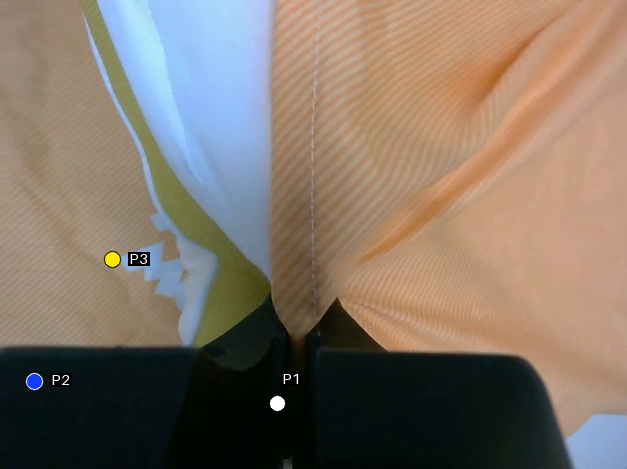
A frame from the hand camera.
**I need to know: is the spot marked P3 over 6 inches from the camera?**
Yes

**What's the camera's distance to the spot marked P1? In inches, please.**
2.6 inches

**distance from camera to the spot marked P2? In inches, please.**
1.3 inches

